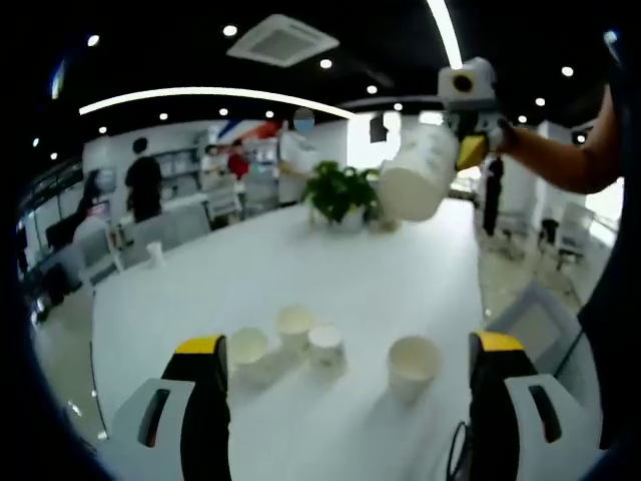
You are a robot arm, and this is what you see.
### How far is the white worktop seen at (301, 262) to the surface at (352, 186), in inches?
13.7 in

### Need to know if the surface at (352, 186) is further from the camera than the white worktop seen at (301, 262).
yes

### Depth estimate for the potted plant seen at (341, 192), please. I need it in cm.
79.6 cm

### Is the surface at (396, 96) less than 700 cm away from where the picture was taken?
yes

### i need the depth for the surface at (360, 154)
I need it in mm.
5370 mm

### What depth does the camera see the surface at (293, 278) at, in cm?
58.2 cm

